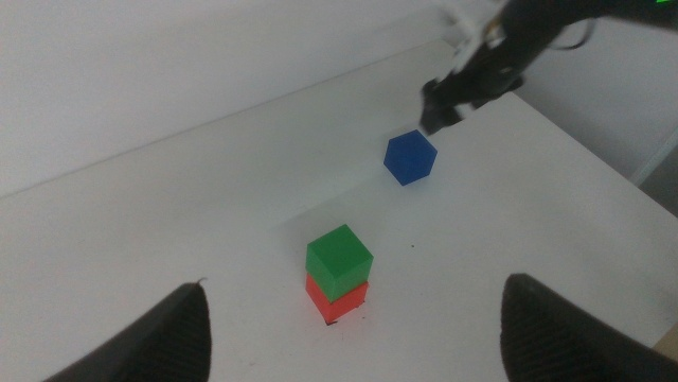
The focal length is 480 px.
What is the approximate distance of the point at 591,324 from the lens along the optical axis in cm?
9.0

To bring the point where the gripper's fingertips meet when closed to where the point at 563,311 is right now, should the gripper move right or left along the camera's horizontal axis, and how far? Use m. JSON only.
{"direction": "right", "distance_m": 0.040}

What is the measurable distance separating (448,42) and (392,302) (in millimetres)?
619

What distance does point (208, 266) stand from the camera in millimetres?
601

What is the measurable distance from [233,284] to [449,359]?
26.8 centimetres

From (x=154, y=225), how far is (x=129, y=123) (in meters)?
0.156

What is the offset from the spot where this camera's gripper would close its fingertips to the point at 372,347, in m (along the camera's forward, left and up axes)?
(0.427, -0.034, -0.146)

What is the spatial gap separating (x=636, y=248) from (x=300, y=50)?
0.573 m

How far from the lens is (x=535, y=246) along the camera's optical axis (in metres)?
0.654

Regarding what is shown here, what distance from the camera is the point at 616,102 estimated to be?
0.848 meters

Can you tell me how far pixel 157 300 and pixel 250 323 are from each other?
0.114m

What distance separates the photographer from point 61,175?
674 millimetres

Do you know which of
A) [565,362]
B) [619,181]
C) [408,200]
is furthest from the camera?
[619,181]

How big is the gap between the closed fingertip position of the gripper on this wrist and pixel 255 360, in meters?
0.445

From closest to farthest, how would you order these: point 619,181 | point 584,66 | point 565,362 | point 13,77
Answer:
1. point 565,362
2. point 13,77
3. point 619,181
4. point 584,66

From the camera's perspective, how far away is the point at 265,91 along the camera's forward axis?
2.586 feet

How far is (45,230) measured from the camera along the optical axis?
0.613m

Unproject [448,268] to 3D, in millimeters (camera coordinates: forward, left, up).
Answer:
(620, -142, -100)

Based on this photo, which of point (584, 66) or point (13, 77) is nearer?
point (13, 77)

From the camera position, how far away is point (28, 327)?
0.529m

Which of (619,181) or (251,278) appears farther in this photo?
(619,181)

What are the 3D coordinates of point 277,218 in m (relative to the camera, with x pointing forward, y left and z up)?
(0.657, 0.084, -0.037)

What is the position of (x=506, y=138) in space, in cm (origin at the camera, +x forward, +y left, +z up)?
(78.0, -27.3, 8.5)

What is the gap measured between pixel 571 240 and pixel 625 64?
0.352 m

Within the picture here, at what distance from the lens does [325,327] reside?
0.557 m

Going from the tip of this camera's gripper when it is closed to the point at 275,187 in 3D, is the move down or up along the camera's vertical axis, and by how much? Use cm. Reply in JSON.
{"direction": "up", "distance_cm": 3.7}

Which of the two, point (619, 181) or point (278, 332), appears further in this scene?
point (619, 181)
